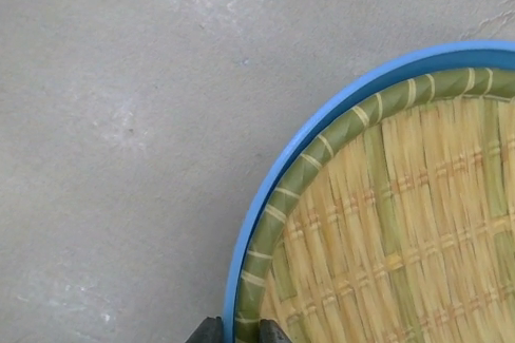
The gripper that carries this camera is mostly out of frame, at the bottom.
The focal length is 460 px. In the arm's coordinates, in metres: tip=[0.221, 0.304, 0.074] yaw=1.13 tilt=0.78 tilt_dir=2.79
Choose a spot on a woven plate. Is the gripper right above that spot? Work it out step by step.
Woven plate: pixel (465, 256)
Spot straight below the gripper: (254, 300)
Error right in the image ≈ 0.088 m
Error up in the image ≈ 0.020 m
Image right, in the arm's axes = (cos(yaw), sin(yaw)) = (cos(1.13), sin(1.13)) = (0.427, 0.904)
Image up, in the arm's axes = (-sin(yaw), cos(yaw)) = (-0.904, 0.427)
Move = error right · image right + error up · image up = 0.088 · (0.427, 0.904) + 0.020 · (-0.904, 0.427) = (0.019, 0.088) m
Goal = tip + move = (0.221, 0.304) + (0.019, 0.088) = (0.240, 0.392) m
Distance to move = √(0.019² + 0.088²) = 0.090 m
Lined up (within 0.02 m)? 0.090 ≥ 0.02, so no
